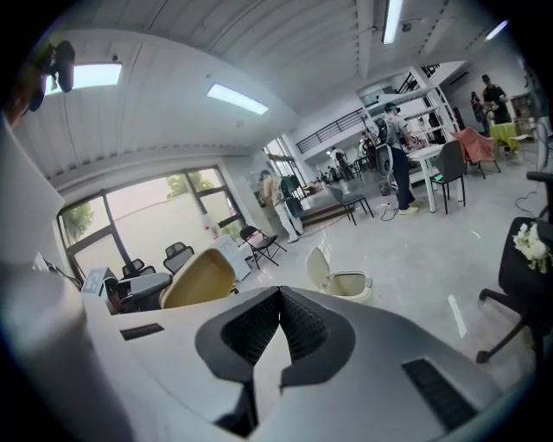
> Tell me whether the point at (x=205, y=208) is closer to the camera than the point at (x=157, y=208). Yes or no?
No.
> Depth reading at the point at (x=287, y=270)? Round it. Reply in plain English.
1.9 m, roughly.
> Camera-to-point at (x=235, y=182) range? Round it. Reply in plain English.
Somewhere near 3.2 m.
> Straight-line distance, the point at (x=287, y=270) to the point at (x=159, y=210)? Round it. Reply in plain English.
Estimated: 2.6 m.
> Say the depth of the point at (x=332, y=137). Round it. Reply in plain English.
About 4.3 m.
